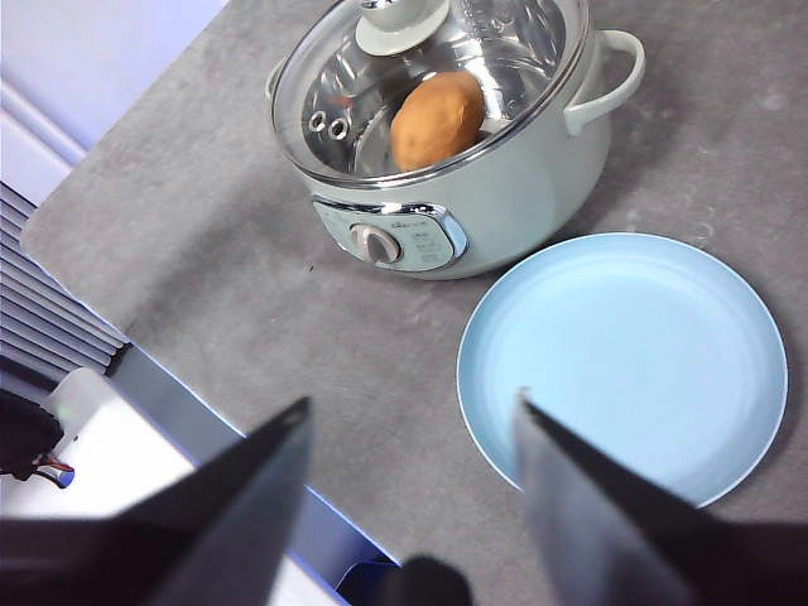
Moving forward 10 cm along where it's aimed, does the hand stay short of the matte blue plate @ (631, 359)? Yes or no?
=> Yes.
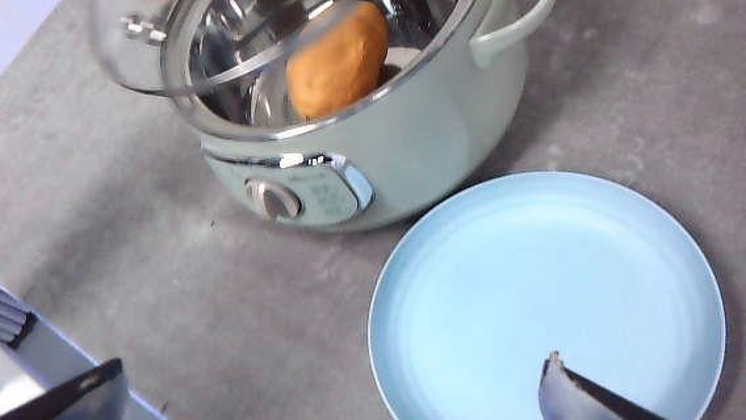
Moving forward 40 cm along where it's aimed, does the hand stay short of the oval orange-brown potato @ (336, 58)? Yes or no?
=> No.
